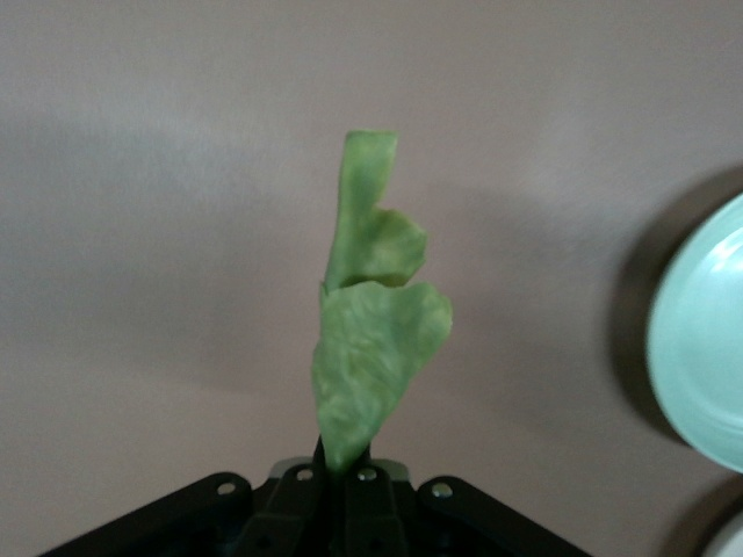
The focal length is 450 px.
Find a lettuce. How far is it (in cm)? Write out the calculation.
Position in the image: (383, 327)
Edges: (320, 297), (451, 311)
Size in the image = √((451 - 320)² + (311 - 297)²) = 132 px
True size ≈ 3.7 cm
Depth = focal length · true size / size in the image = 450 · 3.7 / 132 = 12.6 cm
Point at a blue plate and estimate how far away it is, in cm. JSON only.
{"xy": [694, 333], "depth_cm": 28.5}
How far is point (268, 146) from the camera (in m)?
0.276
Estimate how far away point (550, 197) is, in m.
0.278
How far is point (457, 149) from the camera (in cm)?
27.4
